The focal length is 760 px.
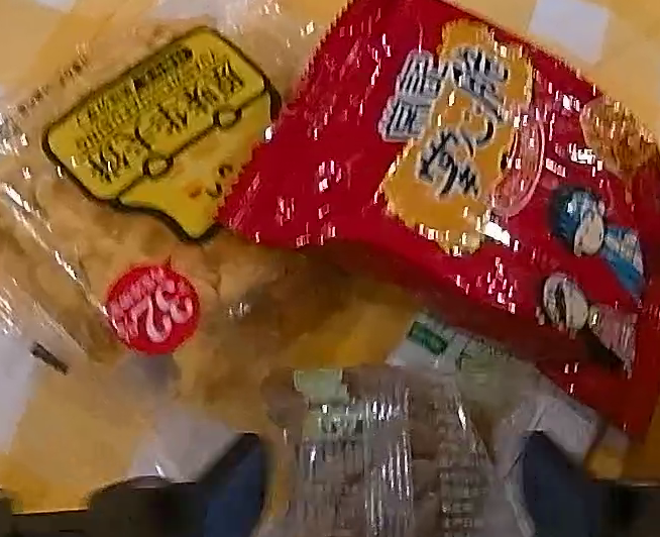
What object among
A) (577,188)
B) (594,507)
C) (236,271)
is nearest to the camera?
(594,507)

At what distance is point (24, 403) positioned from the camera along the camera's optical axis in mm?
172

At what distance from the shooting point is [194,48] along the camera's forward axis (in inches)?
7.22

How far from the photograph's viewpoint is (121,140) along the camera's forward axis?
0.168 metres

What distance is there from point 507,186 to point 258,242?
0.202 feet

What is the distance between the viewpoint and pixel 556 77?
192 mm

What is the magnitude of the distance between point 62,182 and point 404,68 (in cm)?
8.6

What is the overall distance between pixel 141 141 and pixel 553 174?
3.98 inches

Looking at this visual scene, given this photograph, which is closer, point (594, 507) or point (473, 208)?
point (594, 507)

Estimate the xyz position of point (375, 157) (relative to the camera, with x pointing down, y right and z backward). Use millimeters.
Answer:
(-25, 10, -169)

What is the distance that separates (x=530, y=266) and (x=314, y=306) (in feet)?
0.177

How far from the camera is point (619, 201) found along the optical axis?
0.189m

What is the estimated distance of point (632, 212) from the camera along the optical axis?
18.9 cm

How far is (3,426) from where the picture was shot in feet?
0.553

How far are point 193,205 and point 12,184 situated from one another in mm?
44

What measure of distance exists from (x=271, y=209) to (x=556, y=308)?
7.0 centimetres

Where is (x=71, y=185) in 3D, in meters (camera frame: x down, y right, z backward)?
(-0.019, -0.059, -0.164)

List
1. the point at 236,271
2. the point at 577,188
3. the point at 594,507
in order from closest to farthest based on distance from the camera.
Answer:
the point at 594,507 < the point at 236,271 < the point at 577,188

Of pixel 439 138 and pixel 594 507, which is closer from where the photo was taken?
pixel 594 507

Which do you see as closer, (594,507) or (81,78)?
(594,507)

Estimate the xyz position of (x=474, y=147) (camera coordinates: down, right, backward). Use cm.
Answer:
(-2.9, 3.5, -17.7)

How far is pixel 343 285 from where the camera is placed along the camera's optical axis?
191 millimetres

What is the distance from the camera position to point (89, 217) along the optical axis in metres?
0.162
